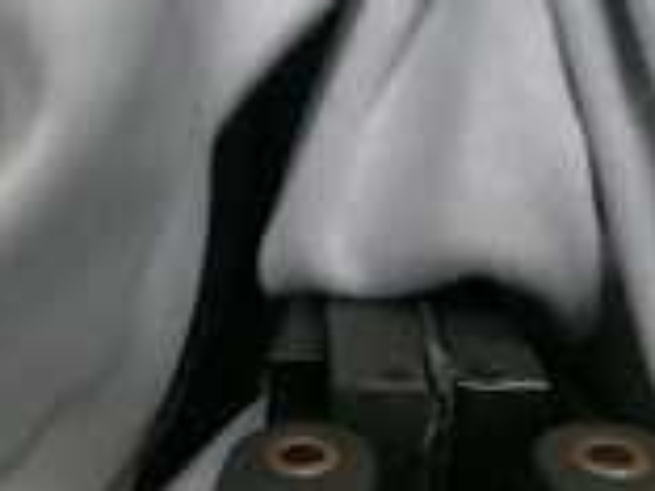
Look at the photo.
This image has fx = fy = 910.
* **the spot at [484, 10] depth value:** 10.0 centimeters
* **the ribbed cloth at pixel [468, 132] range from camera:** 9.7 centimeters
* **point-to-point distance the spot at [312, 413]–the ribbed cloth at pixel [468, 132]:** 3.4 centimeters
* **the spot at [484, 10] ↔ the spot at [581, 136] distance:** 1.7 centimeters
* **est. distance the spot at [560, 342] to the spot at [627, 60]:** 3.0 centimeters
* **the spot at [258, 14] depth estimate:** 9.3 centimeters
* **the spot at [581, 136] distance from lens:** 9.6 centimeters
